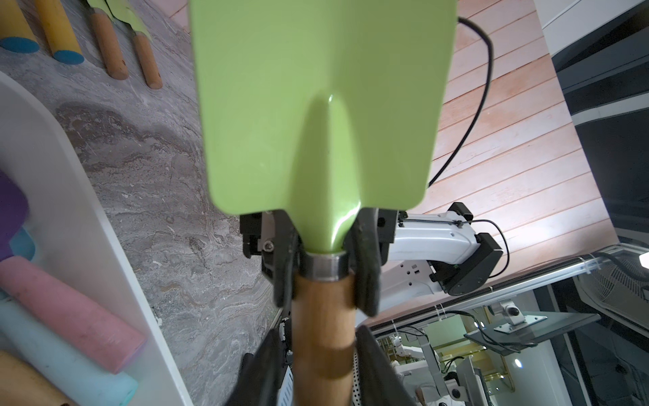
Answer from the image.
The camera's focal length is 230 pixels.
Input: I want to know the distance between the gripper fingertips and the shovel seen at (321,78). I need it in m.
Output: 0.089 meters.
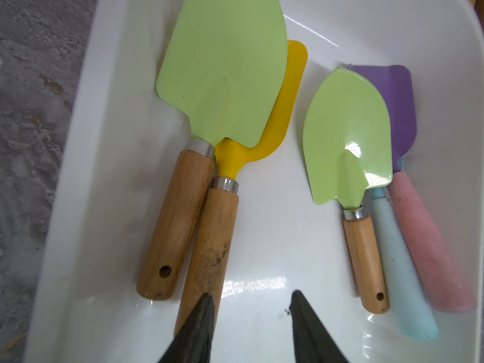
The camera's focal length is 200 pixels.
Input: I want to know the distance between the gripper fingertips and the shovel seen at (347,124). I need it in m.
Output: 0.137 meters.
